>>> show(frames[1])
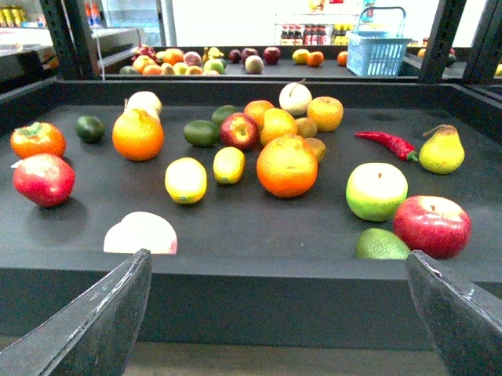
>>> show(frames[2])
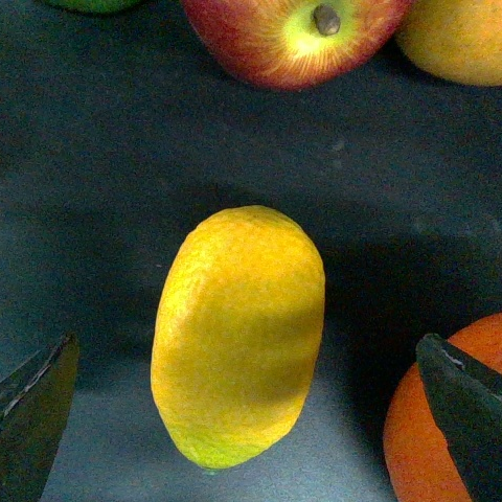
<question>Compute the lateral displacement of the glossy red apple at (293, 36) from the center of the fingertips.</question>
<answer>Right 1.8 cm</answer>
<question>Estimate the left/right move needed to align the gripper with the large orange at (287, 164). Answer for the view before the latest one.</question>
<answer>Right 4.8 cm</answer>
